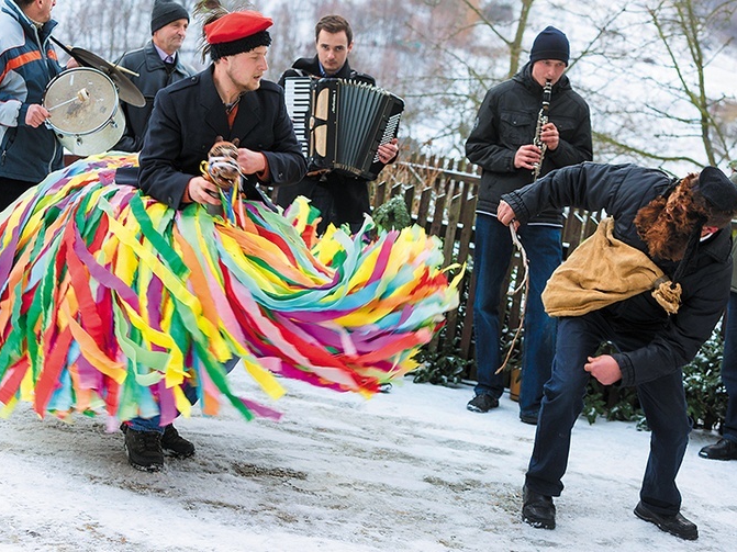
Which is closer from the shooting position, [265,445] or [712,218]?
[712,218]

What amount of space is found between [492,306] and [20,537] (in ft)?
11.1

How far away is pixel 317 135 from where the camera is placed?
5918mm

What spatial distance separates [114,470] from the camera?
4122 millimetres

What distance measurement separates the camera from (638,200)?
4152mm

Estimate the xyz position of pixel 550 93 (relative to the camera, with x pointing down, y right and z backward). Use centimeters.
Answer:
(-106, 106, -581)

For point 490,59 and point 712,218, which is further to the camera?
point 490,59

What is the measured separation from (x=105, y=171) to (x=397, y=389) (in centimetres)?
267

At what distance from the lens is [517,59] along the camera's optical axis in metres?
14.5

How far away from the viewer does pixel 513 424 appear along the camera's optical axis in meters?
5.83

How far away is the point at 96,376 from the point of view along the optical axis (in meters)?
3.77

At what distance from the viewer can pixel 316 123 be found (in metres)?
5.93

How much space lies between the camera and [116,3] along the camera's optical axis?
46.9 feet

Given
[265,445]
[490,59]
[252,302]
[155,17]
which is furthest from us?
[490,59]

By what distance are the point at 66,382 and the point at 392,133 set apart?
2.93 metres

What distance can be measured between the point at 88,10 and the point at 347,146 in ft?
30.9

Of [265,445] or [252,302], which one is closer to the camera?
[252,302]

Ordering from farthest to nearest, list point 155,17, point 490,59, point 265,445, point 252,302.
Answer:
point 490,59, point 155,17, point 265,445, point 252,302

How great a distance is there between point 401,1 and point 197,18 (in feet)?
42.3

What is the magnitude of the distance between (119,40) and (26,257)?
432 inches

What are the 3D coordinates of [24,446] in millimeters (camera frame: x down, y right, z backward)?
(725, -1464, -4270)

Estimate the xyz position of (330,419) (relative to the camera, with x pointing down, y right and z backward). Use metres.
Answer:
(0.78, -0.21, -5.43)

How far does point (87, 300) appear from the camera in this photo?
3.84m
